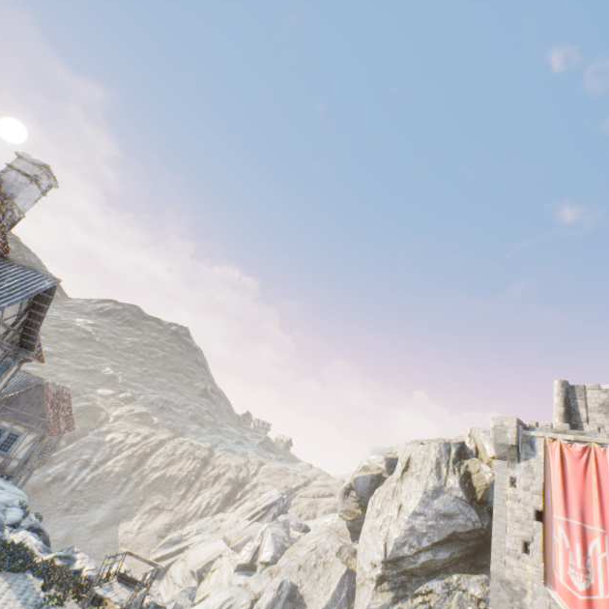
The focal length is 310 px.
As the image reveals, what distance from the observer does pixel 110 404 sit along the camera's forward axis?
65.0 metres

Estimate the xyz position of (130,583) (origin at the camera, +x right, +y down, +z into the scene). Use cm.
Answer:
(-683, 1099, 1217)

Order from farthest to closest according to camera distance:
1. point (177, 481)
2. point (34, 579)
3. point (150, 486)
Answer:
point (177, 481) → point (150, 486) → point (34, 579)

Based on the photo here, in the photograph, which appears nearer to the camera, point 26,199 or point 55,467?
point 26,199

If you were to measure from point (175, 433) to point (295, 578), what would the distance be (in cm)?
4721

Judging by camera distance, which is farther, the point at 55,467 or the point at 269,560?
the point at 55,467

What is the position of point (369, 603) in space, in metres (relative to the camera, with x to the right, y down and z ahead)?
(4.71, 21.61, 22.29)

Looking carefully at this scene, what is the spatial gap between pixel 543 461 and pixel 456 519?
7626 millimetres

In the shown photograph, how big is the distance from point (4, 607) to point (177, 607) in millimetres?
25359

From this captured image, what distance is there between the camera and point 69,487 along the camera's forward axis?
4025 cm

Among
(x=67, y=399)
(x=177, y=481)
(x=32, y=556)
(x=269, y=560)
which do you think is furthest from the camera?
(x=177, y=481)

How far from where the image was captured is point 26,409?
2188 cm

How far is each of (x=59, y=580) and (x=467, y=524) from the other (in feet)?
78.5

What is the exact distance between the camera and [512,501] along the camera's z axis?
782 inches

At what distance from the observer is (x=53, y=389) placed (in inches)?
955

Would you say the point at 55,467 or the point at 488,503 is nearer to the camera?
the point at 488,503

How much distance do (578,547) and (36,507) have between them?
50622mm

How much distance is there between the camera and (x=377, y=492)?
30760mm

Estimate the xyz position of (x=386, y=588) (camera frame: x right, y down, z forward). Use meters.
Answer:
(5.95, 20.68, 22.49)

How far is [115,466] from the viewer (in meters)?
47.1

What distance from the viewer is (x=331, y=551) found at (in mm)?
29738

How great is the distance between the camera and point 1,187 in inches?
538

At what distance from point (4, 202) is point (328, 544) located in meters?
36.4
